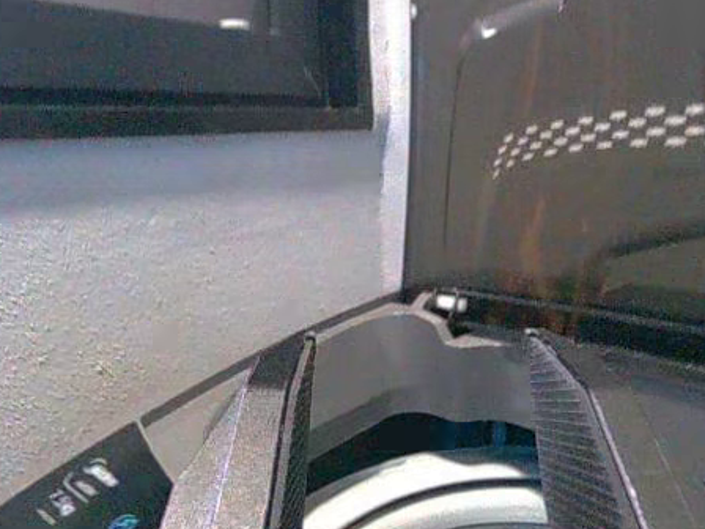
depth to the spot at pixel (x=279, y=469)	7.6 cm
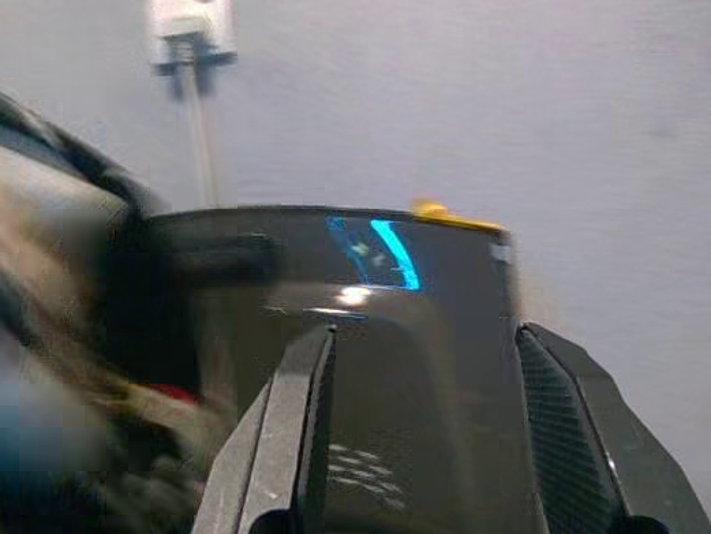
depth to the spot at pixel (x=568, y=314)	50.6 cm
